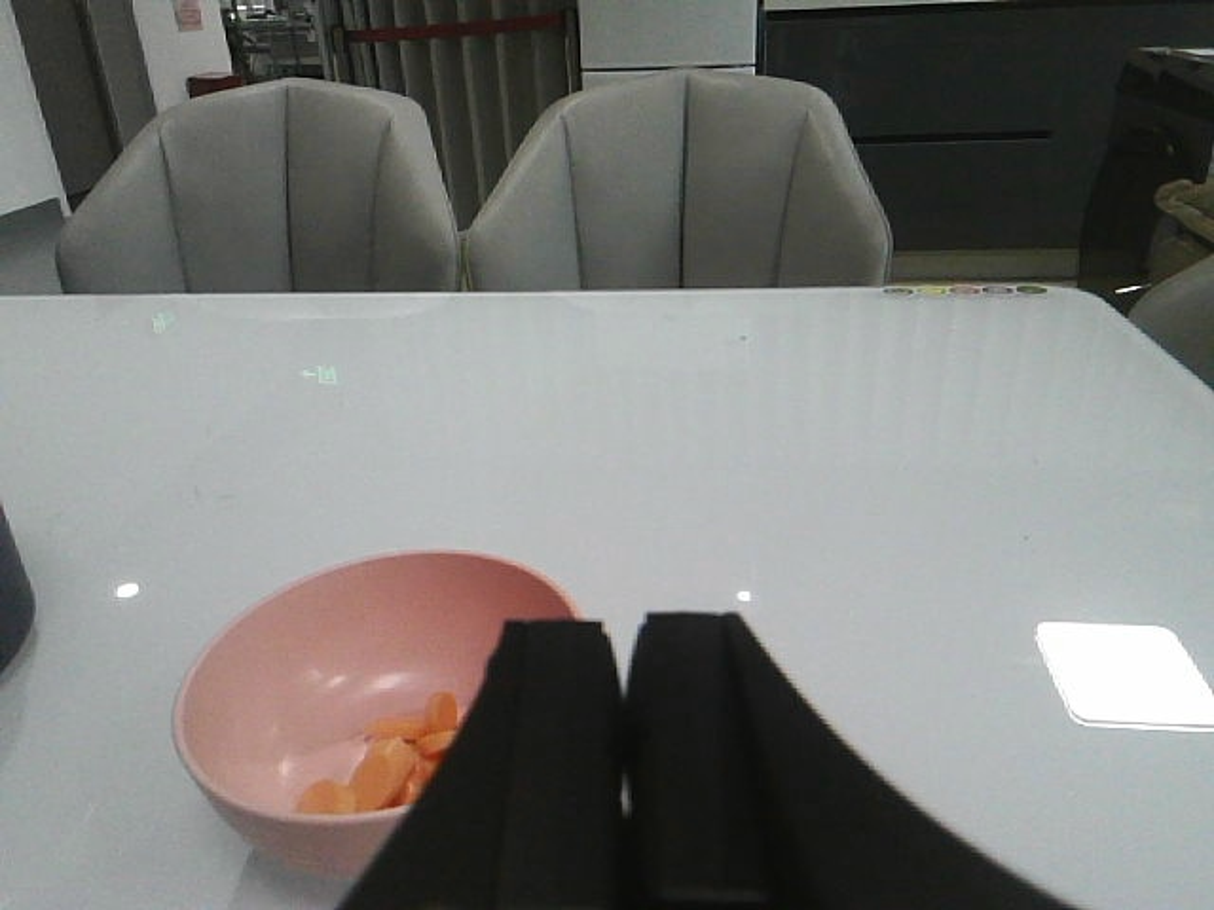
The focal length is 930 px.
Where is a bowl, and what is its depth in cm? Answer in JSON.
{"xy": [351, 645], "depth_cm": 37.7}
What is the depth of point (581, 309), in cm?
82.5
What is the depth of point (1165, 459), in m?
0.54
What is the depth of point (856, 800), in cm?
7.7
